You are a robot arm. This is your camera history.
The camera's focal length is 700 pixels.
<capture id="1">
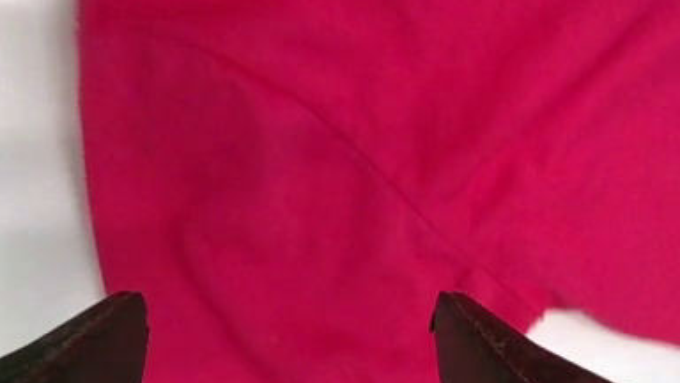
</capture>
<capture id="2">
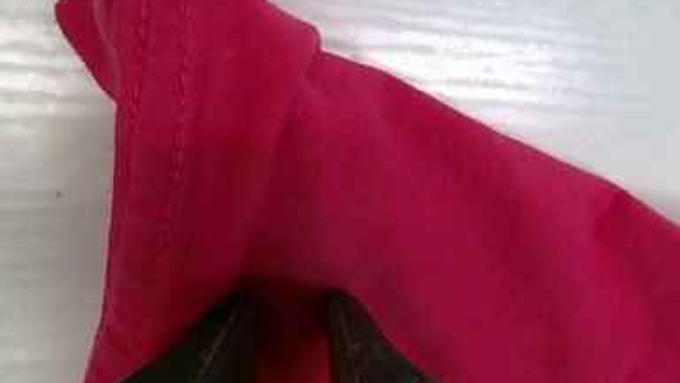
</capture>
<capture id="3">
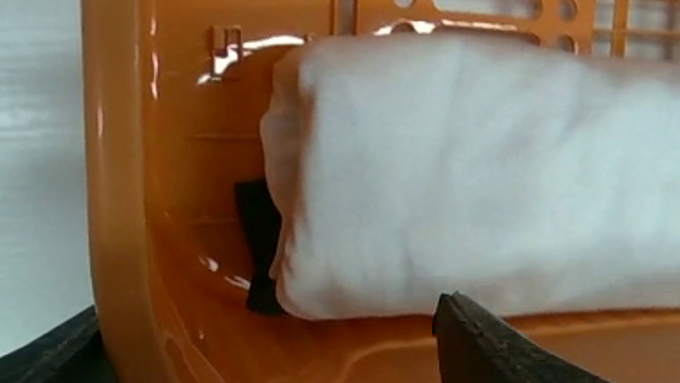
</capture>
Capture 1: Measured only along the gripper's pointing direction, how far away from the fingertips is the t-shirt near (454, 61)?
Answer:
5.0 in.
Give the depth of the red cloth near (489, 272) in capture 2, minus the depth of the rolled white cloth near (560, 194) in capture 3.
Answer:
-3.1 in.
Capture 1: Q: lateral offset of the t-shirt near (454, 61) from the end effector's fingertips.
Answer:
2.2 in right.
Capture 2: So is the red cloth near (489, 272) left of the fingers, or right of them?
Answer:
Right.
